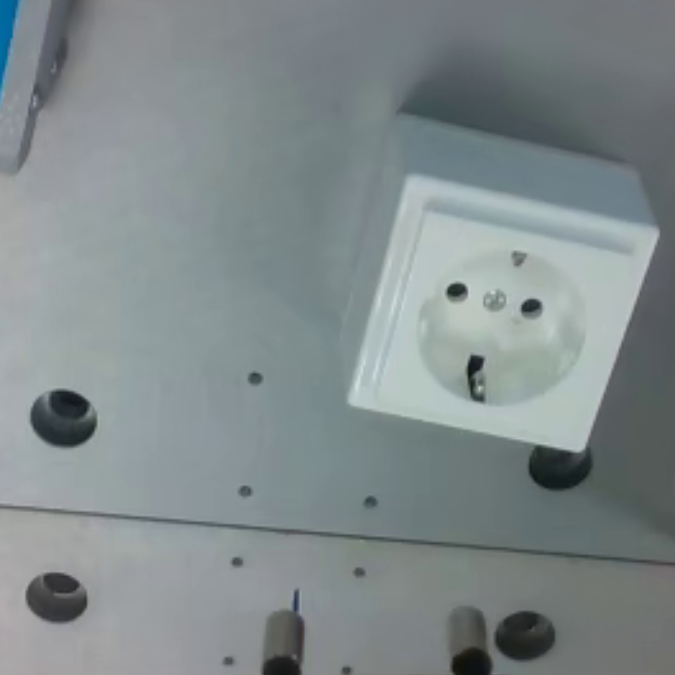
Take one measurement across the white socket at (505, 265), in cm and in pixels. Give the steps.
Real size ≈ 7.2 cm
Opposite edges: (469, 427), (532, 148)
Size in the image = sqrt((532 - 469)^2 + (427 - 148)^2) = 286 px
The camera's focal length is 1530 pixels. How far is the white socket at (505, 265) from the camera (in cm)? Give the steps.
Depth = focal length * real size / size in the image = 1530 * 7.2 / 286 = 38.5 cm
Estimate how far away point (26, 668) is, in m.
0.46
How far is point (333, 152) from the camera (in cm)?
39.3
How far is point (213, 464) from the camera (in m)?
0.43
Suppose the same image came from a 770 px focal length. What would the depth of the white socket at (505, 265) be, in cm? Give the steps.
Depth = focal length * real size / size in the image = 770 * 7.2 / 286 = 19.4 cm
